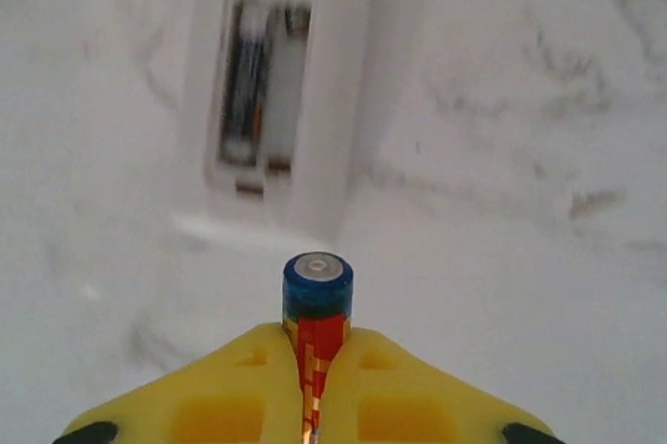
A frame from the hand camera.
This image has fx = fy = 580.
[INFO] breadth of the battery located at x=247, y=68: 0.011 metres
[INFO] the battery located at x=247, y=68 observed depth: 0.155 metres
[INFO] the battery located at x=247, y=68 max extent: 0.044 metres
